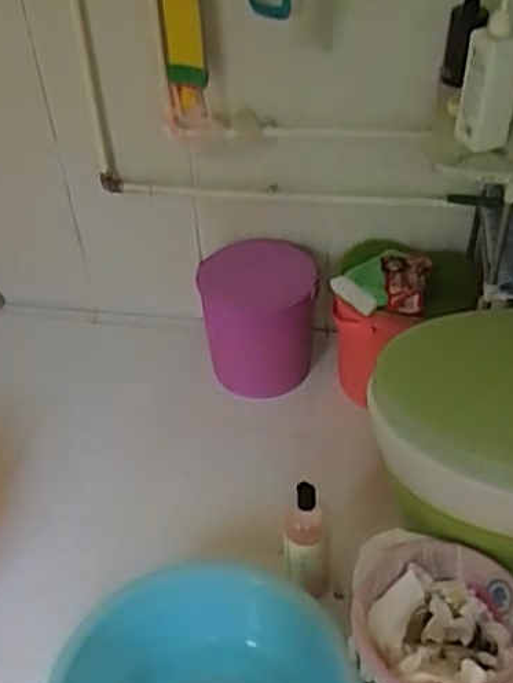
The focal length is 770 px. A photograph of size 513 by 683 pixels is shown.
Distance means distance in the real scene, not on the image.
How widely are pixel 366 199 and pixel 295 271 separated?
0.213 m

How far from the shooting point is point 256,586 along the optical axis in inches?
47.56

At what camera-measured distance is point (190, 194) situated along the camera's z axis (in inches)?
66.39

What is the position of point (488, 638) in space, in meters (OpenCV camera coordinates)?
(0.329, 0.420, 1.069)

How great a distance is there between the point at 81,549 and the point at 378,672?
2.946ft

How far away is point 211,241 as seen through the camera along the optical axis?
1.800 metres

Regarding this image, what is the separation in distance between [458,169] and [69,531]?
3.813 feet

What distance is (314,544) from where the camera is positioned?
4.085 feet

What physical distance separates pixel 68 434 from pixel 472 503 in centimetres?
108.8

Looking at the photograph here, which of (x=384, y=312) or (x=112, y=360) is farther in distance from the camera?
(x=112, y=360)

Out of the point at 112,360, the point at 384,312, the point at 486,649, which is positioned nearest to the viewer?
the point at 486,649

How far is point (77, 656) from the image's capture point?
1183mm

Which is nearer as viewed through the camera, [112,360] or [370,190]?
[370,190]

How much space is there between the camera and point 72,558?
5.604 ft

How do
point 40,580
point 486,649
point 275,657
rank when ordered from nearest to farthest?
point 486,649, point 275,657, point 40,580

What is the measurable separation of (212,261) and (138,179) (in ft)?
0.786

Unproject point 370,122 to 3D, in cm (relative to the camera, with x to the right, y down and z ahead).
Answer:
(24.0, -45.9, 164.2)

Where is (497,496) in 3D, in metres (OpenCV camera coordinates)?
(0.331, 0.214, 1.049)

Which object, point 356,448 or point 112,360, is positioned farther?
point 112,360

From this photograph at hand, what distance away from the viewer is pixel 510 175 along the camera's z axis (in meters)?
1.127

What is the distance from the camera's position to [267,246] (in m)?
1.744

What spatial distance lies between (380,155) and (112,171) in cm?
57.4

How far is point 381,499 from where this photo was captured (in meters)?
1.476
